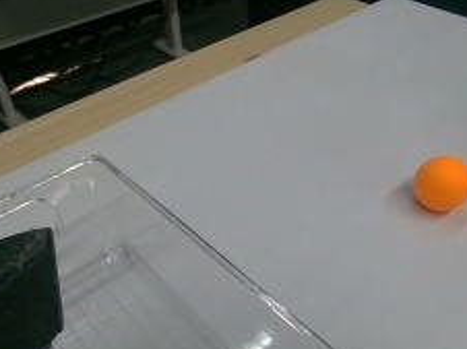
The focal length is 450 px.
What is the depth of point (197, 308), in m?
0.27
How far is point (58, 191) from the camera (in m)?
0.26
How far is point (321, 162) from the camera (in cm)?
37.1
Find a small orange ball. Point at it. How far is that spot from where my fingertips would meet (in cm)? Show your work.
Where the fingertips would meet: at (280, 240), depth ≈ 11.2 cm
Small orange ball: at (445, 178), depth ≈ 30.7 cm
Ahead = object depth - fingertip depth = 30.7 - 11.2 = 19.5 cm
Right of the fingertips ≈ 13.2 cm
Down from the fingertips ≈ -3.1 cm
Straight-line distance = sqrt(ahead^2 + right^2 + down^2) = sqrt(19.5^2 + 13.2^2 + (-3.1)^2) = 23.8 cm
